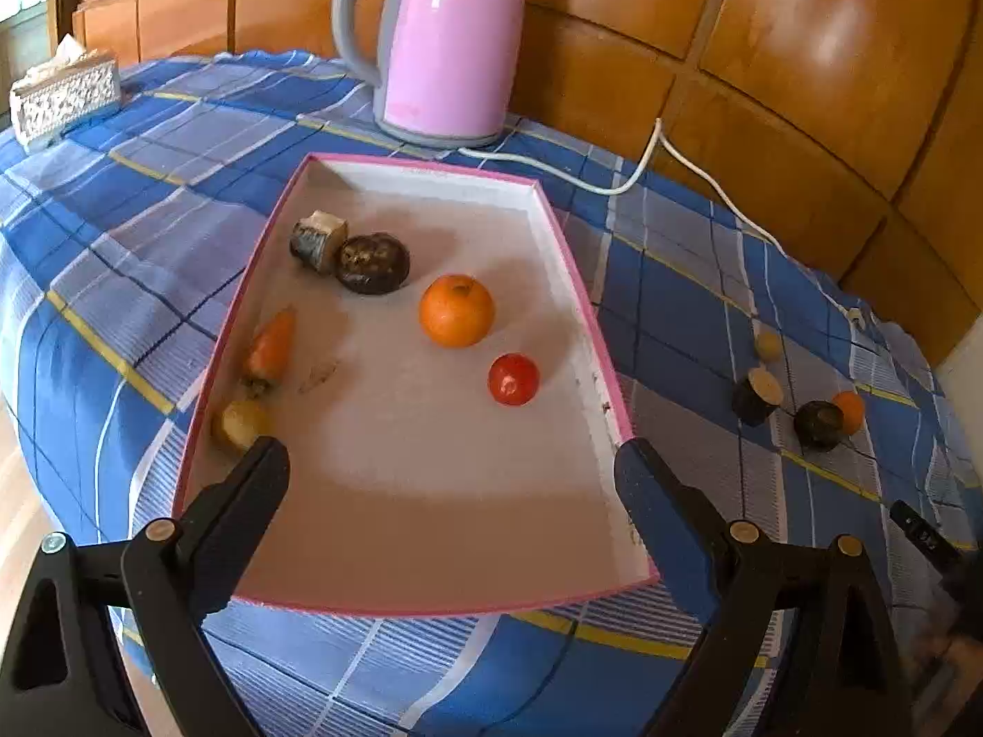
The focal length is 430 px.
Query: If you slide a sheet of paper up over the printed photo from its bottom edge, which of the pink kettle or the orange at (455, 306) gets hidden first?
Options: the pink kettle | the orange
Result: the orange
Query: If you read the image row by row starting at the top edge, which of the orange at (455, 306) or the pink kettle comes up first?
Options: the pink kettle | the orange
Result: the pink kettle
